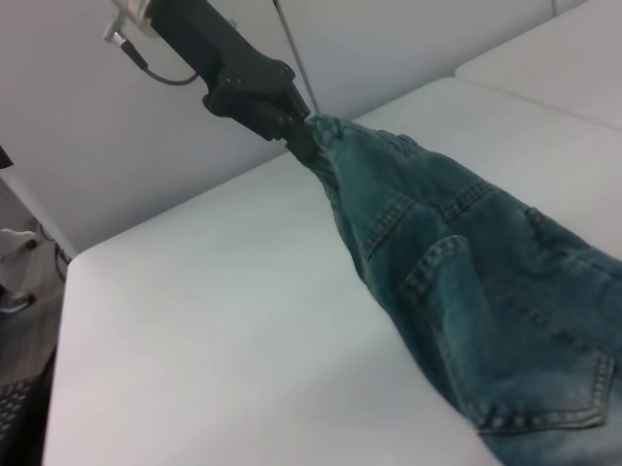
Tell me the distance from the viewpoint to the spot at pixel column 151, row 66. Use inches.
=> Around 29.5 inches.
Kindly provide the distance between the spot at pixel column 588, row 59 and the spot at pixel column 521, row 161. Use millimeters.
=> About 235 millimeters.
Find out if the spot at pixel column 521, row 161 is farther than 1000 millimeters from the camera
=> No
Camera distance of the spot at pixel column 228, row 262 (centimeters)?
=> Roughly 64.1 centimeters.
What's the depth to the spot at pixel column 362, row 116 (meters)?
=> 0.854 meters from the camera.
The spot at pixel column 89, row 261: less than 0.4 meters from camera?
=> No
